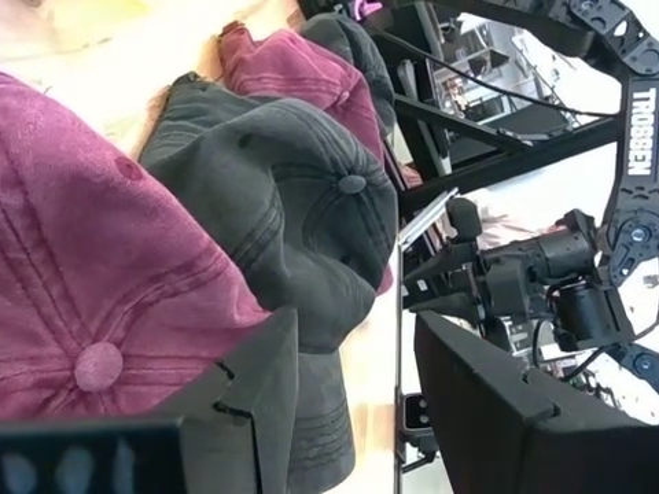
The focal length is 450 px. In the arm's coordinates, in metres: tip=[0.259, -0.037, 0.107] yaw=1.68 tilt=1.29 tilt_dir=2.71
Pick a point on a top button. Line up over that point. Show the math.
Top button: at (100, 358)
Where the gripper would land: (113, 387)
Offset right in the image ≈ -0.010 m
Offset up in the image ≈ 0.005 m
Image right, in the arm's axes = (cos(yaw), sin(yaw)) = (cos(1.68), sin(1.68)) = (-0.109, 0.994)
Image up, in the arm's axes = (-sin(yaw), cos(yaw)) = (-0.994, -0.109)
Move = offset right · image right + offset up · image up = -0.010 · (-0.109, 0.994) + 0.005 · (-0.994, -0.109) = (-0.004, -0.010) m
Target = tip + move = (0.259, -0.037) + (-0.004, -0.010) = (0.255, -0.047) m
Length of the move = √((-0.004)² + (-0.010)²) = 0.011 m
Lined up before moving (within 0.02 m)? 0.011 < 0.02, so yes
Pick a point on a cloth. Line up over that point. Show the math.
Cloth: at (273, 177)
Where the gripper would land: (113, 387)
Offset right in the image ≈ 0.039 m
Offset up in the image ≈ 0.115 m
Image right, in the arm's axes = (cos(yaw), sin(yaw)) = (cos(1.68), sin(1.68)) = (-0.109, 0.994)
Image up, in the arm's axes = (-sin(yaw), cos(yaw)) = (-0.994, -0.109)
Move = offset right · image right + offset up · image up = 0.039 · (-0.109, 0.994) + 0.115 · (-0.994, -0.109) = (-0.119, 0.026) m
Target = tip + move = (0.259, -0.037) + (-0.119, 0.026) = (0.140, -0.011) m
Length of the move = √((-0.119)² + 0.026²) = 0.122 m
Lined up before moving (within 0.02 m)? 0.122 ≥ 0.02, so no
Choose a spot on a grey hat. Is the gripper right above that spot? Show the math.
Grey hat: at (328, 29)
Where the gripper would land: (113, 387)
Offset right in the image ≈ 0.113 m
Offset up in the image ≈ 0.389 m
Image right, in the arm's axes = (cos(yaw), sin(yaw)) = (cos(1.68), sin(1.68)) = (-0.109, 0.994)
Image up, in the arm's axes = (-sin(yaw), cos(yaw)) = (-0.994, -0.109)
Move = offset right · image right + offset up · image up = 0.113 · (-0.109, 0.994) + 0.389 · (-0.994, -0.109) = (-0.399, 0.070) m
Target = tip + move = (0.259, -0.037) + (-0.399, 0.070) = (-0.140, 0.033) m
Length of the move = √((-0.399)² + 0.070²) = 0.405 m
Lined up (within 0.02 m)? 0.405 ≥ 0.02, so no
